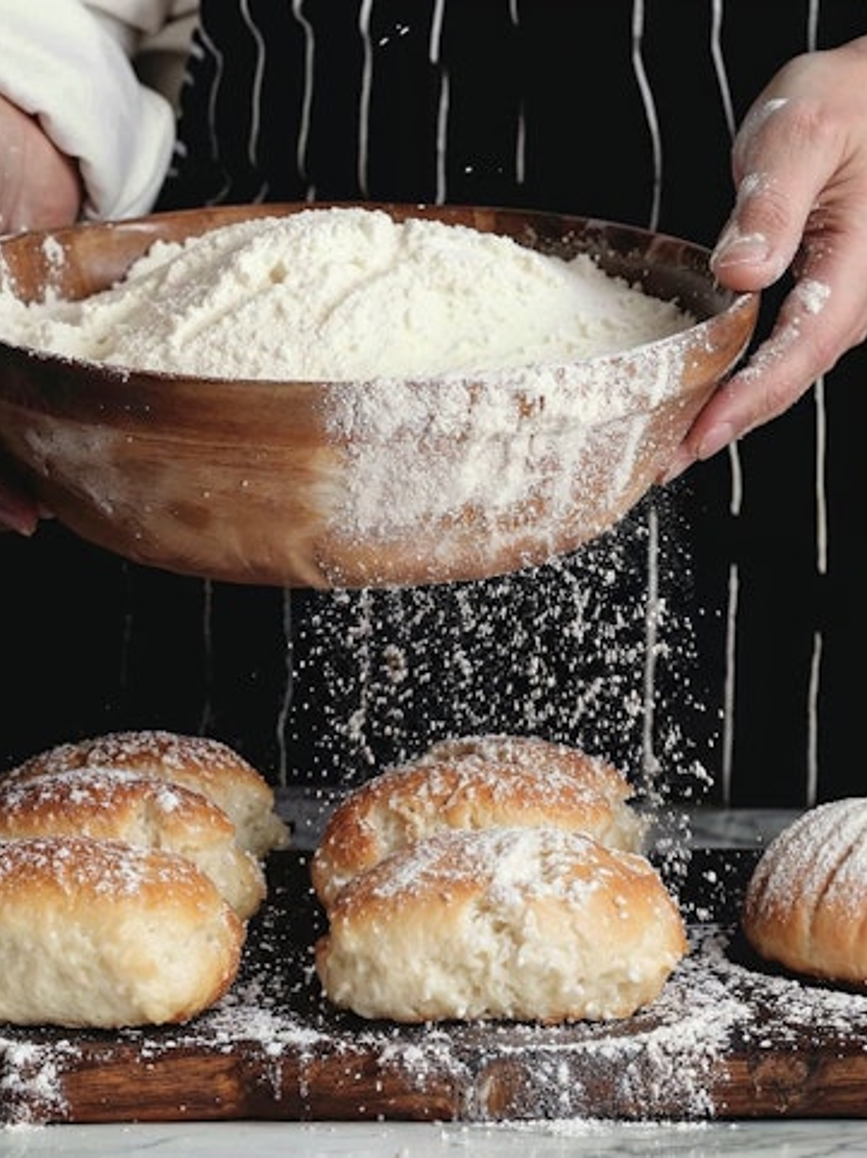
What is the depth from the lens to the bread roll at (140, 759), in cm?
125.1
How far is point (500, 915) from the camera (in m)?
1.108
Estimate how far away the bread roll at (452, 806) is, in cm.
119.8
